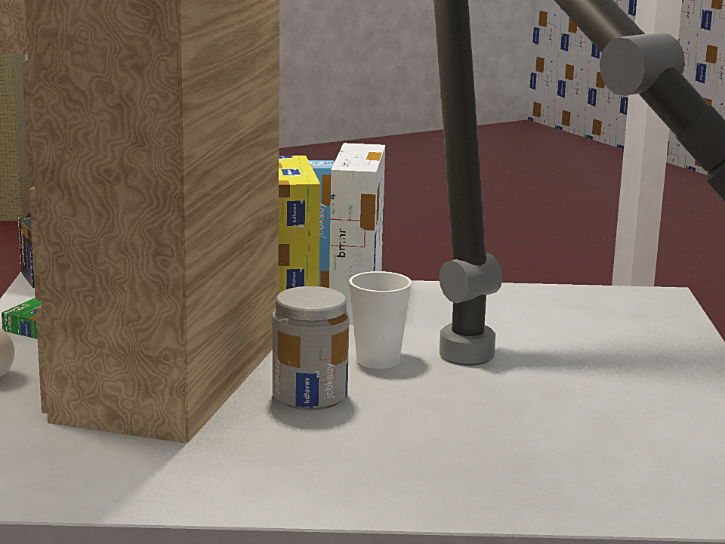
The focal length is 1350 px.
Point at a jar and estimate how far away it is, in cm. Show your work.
Position in the image: (310, 347)
Edge pixels: (309, 409), (311, 286)
Size in pixels = √((311 − 309)² + (409 − 286)²) = 123 px
True size ≈ 14.3 cm
Distance = focal length × true size ÷ size in pixels = 1350 × 14.3 ÷ 123 = 157.0 cm
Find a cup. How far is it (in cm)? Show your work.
Position in the image: (379, 316)
Edge pixels: (380, 271), (380, 368)
Size in pixels = 368 − 271 = 97 px
True size ≈ 12.3 cm
Distance = focal length × true size ÷ size in pixels = 1350 × 12.3 ÷ 97 = 171.2 cm
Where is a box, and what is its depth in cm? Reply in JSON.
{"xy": [356, 214], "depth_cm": 176.7}
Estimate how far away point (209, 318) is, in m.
1.487
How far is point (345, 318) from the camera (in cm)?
153.9
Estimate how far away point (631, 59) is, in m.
1.240
